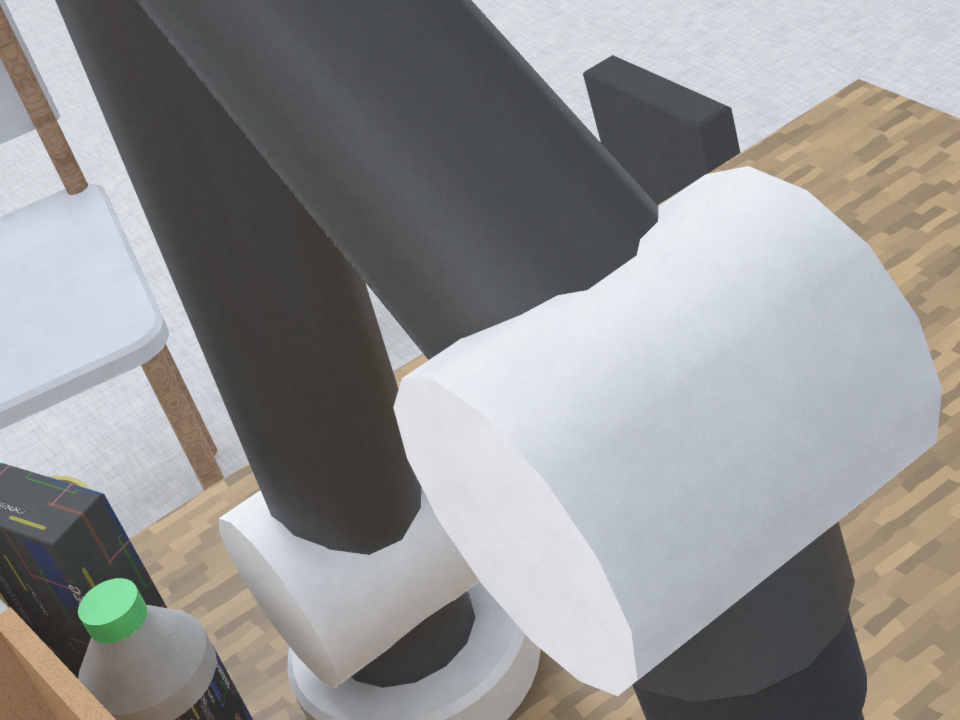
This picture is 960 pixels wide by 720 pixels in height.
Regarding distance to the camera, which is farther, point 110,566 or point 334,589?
point 110,566

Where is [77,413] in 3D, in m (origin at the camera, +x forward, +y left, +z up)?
(2.557, 0.614, -0.082)

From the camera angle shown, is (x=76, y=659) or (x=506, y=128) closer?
(x=506, y=128)

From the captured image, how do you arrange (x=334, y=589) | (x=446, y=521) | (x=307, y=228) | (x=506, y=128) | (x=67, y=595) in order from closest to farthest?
1. (x=506, y=128)
2. (x=446, y=521)
3. (x=307, y=228)
4. (x=334, y=589)
5. (x=67, y=595)

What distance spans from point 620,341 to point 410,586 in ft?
1.355

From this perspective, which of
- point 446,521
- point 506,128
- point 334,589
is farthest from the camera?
point 334,589

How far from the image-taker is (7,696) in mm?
783

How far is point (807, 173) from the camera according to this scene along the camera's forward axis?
1.182m

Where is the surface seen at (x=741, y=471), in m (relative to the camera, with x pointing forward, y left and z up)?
(0.416, -0.065, -0.028)

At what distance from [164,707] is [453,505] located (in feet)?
1.271

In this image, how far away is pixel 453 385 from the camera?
42.1 centimetres

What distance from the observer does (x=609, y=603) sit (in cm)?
41.0

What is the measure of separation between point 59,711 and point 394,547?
0.172 m

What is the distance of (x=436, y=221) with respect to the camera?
45.2 cm

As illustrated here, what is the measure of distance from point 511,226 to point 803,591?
0.423 feet

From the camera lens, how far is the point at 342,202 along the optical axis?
47.2cm

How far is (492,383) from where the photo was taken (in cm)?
41.7

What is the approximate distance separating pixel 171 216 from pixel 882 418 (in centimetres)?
32.4

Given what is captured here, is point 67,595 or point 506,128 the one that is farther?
point 67,595

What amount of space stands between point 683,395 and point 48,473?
2160 mm

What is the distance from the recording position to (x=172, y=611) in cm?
83.8

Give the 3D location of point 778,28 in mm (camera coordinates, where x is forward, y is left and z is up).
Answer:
(2895, -516, 573)

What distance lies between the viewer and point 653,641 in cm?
41.9
